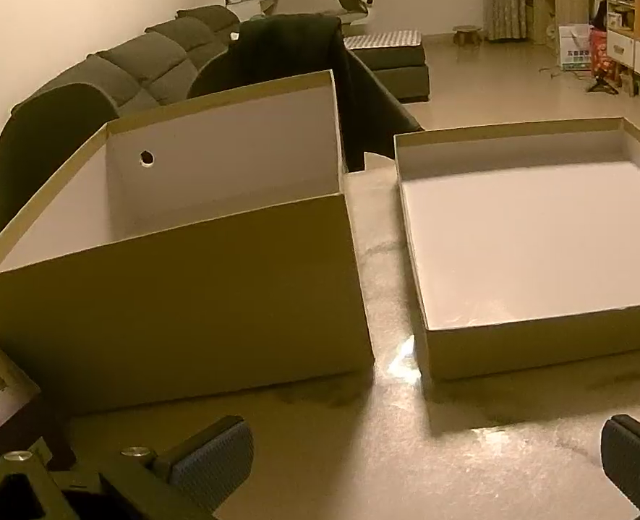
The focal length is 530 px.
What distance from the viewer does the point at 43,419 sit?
0.262 m

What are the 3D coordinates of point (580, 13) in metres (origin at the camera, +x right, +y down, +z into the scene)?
(1.978, -2.029, 3.650)

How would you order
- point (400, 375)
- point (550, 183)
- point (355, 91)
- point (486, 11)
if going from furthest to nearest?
point (486, 11), point (355, 91), point (550, 183), point (400, 375)

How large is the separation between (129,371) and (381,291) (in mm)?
180

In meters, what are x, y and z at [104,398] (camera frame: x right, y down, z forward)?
(-0.142, 0.085, 0.322)

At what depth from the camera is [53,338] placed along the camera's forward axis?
29.2 cm

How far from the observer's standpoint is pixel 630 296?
319 millimetres

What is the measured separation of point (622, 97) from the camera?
2958 millimetres

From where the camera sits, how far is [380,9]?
437.0cm

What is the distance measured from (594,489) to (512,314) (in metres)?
0.139

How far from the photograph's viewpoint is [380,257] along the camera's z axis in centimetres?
41.4

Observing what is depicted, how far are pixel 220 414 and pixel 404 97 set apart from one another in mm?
3104

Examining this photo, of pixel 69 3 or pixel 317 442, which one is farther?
pixel 69 3

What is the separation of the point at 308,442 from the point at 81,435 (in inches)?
6.23

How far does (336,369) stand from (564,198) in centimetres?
27.0

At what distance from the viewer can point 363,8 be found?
401.6cm

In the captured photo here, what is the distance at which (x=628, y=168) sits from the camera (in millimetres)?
464

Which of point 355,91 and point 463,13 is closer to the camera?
point 355,91

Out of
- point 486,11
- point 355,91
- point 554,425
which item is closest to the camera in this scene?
point 554,425

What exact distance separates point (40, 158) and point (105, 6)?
3.664 feet

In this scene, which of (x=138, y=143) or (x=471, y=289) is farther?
(x=138, y=143)

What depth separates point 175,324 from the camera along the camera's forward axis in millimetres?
290

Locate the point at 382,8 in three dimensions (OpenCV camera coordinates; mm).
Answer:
(461, -2207, 4368)
